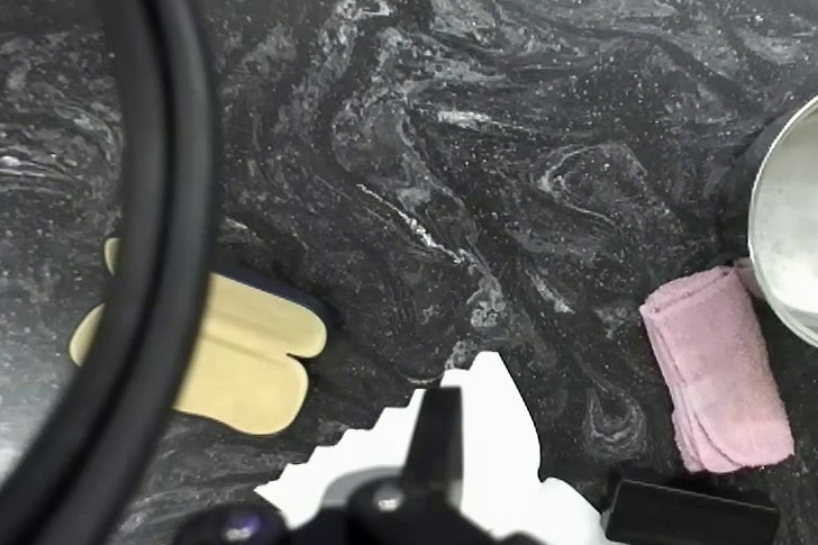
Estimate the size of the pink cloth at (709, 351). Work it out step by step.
Real size ~ 14.4 cm
Edges: (688, 277), (743, 468)
Apparent size = sqrt((743 - 688)**2 + (468 - 277)**2) = 199 px
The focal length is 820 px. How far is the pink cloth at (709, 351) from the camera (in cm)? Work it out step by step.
Depth = focal length * real size / apparent size = 820 * 14.4 / 199 = 59.3 cm
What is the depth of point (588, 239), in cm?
58.4
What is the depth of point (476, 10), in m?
0.55
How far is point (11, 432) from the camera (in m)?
0.58
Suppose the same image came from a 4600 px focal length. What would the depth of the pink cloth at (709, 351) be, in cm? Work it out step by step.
Depth = focal length * real size / apparent size = 4600 * 14.4 / 199 = 332.9 cm
